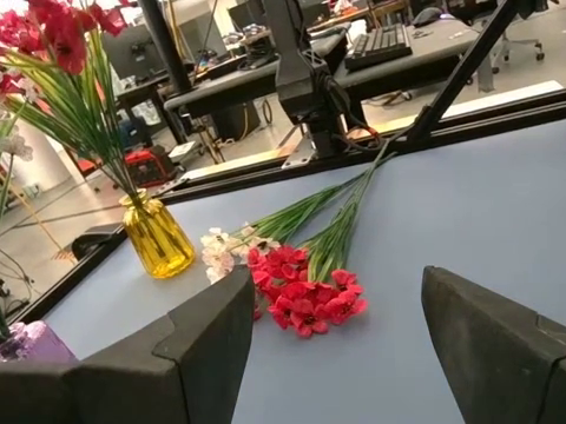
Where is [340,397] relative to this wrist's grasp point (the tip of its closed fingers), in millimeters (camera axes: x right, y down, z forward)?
(23, 107, 148)

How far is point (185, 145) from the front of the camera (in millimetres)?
4418

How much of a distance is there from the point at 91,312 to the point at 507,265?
1.563 ft

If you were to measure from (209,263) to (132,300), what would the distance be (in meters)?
0.13

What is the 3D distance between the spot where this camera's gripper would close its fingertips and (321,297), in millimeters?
221

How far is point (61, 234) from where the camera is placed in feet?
12.77

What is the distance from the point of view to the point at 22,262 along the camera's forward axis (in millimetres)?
3620

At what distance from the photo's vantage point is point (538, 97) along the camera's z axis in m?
0.51

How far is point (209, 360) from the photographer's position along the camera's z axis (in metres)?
0.07

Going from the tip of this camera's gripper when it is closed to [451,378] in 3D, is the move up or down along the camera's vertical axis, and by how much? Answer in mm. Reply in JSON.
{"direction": "down", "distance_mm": 19}

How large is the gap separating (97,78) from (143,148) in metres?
3.89

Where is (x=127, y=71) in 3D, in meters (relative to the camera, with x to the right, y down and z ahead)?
(-1.493, -1.361, 3.772)

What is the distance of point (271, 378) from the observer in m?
0.29

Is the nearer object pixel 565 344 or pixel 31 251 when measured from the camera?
pixel 565 344

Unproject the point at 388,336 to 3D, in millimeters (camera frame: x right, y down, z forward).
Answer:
(81, 95, 285)

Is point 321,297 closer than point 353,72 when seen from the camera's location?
Yes

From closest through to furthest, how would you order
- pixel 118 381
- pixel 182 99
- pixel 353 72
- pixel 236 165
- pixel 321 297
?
pixel 118 381
pixel 321 297
pixel 236 165
pixel 353 72
pixel 182 99

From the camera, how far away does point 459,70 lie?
0.48 meters

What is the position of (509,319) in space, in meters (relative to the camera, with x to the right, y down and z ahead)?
(0.043, 0.021, 0.070)

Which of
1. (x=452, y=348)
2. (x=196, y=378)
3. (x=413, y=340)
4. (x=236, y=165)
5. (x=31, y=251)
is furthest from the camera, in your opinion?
(x=31, y=251)

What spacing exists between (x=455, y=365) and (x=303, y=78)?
50.8 centimetres

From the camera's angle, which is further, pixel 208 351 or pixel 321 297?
pixel 321 297

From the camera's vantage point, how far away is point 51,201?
5.14 meters

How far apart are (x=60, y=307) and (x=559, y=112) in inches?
28.17

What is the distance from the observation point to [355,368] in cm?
27.3

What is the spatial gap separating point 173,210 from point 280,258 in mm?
391

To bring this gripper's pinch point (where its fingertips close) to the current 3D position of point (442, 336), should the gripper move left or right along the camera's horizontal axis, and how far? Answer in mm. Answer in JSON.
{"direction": "right", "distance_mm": 22}
